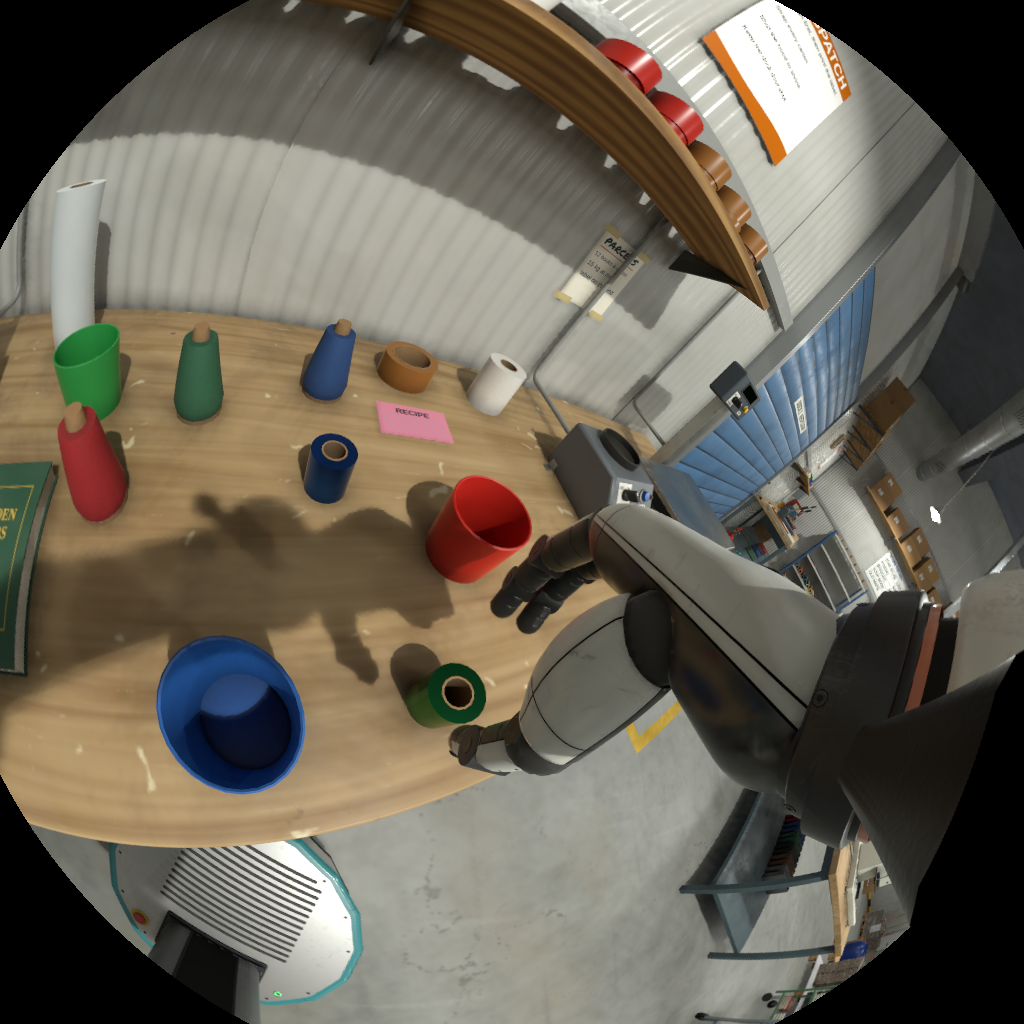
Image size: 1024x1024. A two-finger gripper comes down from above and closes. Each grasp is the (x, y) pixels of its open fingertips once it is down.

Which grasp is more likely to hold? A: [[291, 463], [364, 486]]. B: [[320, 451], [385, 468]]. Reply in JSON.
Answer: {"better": "A", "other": "finger_hits_object"}

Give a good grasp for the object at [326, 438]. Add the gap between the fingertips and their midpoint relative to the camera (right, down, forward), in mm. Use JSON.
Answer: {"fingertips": [[299, 461], [359, 478]], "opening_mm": 74, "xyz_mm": [-204, -47, 349]}

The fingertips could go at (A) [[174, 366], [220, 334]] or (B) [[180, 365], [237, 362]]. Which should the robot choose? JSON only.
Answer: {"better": "A", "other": "slips"}

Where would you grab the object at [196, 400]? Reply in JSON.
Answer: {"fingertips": [[172, 356], [227, 351]]}

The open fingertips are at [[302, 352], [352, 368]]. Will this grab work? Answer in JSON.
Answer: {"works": false, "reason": "misses"}

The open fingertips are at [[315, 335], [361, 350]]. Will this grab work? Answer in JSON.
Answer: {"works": true}

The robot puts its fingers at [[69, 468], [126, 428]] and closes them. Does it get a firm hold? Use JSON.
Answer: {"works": false, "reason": "slips"}

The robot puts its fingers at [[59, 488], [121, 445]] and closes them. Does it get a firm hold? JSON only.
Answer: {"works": false, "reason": "misses"}

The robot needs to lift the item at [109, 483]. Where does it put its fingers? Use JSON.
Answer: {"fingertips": [[47, 462], [115, 421]]}

